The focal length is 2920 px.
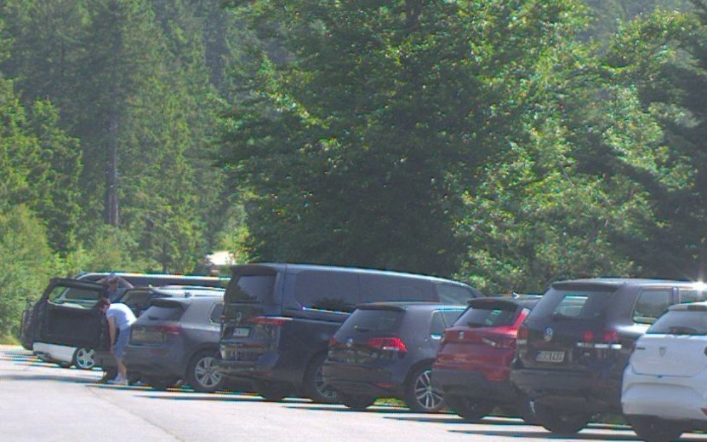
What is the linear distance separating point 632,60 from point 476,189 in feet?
11.4

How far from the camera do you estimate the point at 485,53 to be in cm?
5159

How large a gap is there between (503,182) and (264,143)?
11152 mm

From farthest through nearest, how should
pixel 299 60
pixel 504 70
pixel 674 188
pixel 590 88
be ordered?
1. pixel 299 60
2. pixel 590 88
3. pixel 504 70
4. pixel 674 188

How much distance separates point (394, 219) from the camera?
165ft

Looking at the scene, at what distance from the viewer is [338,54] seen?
51340 mm

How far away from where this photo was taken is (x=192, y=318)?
42846 millimetres

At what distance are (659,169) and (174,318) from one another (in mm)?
7484

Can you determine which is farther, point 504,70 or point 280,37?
point 280,37

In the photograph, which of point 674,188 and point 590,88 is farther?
point 590,88

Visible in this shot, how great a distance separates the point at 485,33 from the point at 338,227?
4.59 m

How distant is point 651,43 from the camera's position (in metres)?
51.1

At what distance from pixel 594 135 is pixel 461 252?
3.17m

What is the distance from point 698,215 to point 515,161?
318 inches

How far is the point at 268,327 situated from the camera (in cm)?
4008

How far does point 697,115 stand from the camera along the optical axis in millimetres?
47626

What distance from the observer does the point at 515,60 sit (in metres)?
49.9

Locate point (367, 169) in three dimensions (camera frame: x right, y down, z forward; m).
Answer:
(0.24, -0.87, 49.49)

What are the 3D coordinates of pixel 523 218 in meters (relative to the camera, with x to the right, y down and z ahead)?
(2.84, -0.04, 48.73)

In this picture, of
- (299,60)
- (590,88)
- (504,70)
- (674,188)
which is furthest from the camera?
(299,60)

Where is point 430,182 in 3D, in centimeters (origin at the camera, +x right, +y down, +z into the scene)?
(130, -64, 4992)

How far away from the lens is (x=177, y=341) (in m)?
42.8

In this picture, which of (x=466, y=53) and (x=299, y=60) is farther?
(x=299, y=60)
